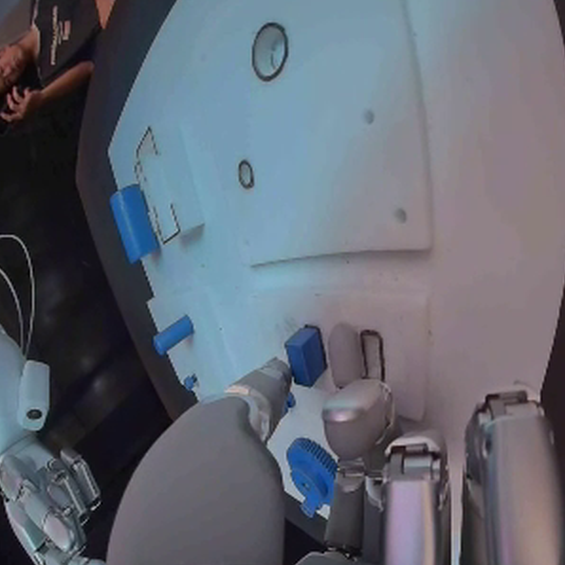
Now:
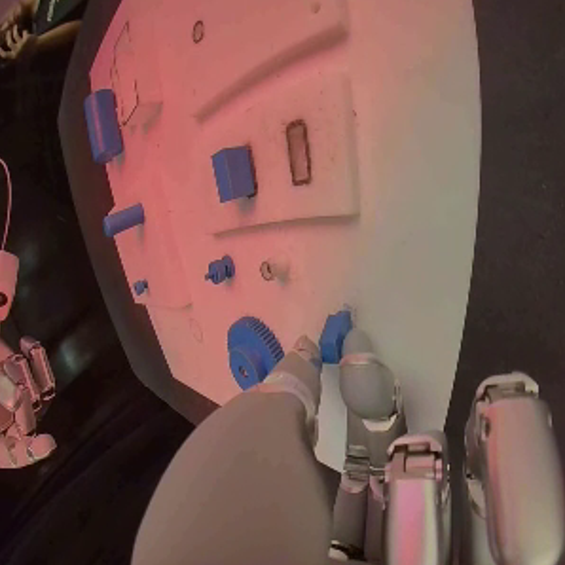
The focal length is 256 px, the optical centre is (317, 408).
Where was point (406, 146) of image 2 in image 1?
[475, 375]
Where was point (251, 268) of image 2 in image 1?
[313, 407]
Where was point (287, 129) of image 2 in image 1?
[360, 331]
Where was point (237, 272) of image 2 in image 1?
[299, 407]
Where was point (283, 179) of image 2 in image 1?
[354, 369]
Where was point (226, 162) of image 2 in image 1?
[299, 354]
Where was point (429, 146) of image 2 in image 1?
[495, 380]
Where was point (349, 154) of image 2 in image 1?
[422, 372]
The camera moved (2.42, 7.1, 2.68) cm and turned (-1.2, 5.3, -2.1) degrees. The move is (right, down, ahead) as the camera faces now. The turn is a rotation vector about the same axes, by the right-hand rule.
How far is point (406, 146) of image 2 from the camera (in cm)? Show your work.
Match in image 1: (475, 375)
Lens distortion: too large to triangulate
Estimated depth ≈ 7.7 cm
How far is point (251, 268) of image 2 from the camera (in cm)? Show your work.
Match in image 1: (313, 407)
Lens distortion: too large to triangulate
Estimated depth ≈ 15.7 cm
